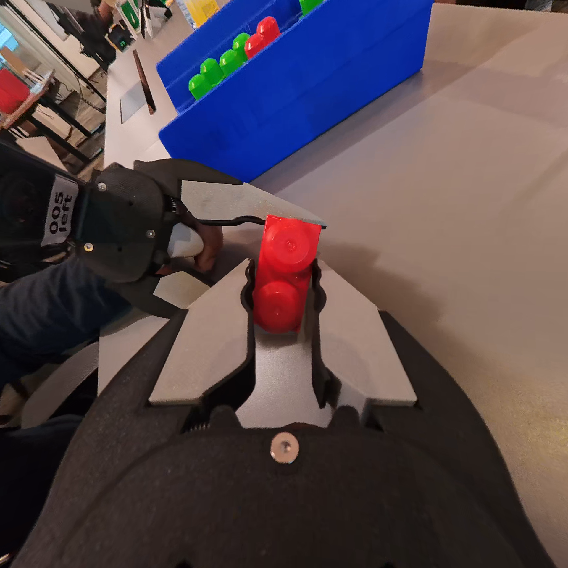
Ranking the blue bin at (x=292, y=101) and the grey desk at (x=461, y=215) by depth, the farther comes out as the blue bin.
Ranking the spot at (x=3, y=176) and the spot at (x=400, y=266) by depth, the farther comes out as the spot at (x=400, y=266).
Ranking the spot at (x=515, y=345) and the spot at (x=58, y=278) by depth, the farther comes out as the spot at (x=58, y=278).
